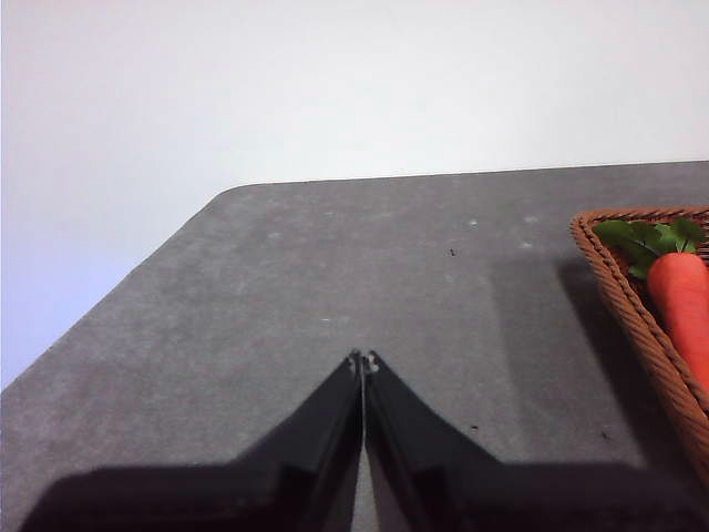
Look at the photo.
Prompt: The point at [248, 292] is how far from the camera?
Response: 47.4 cm

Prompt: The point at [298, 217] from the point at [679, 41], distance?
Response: 54.7 cm

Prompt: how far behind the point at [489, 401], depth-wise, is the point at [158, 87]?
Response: 42.0 cm

